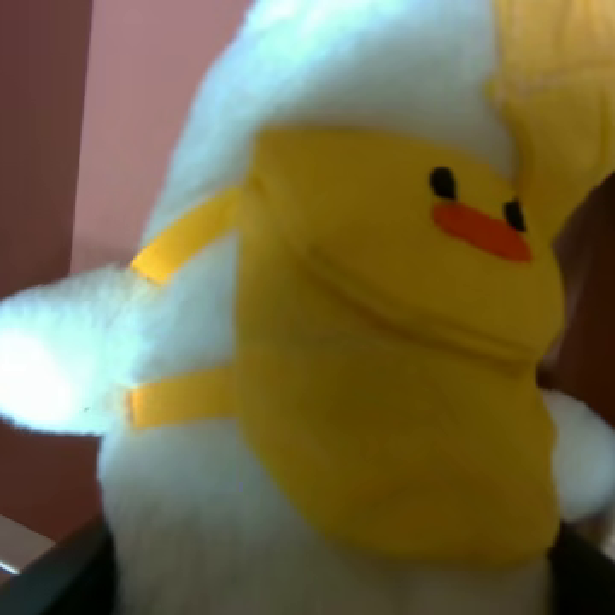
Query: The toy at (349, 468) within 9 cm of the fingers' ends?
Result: yes
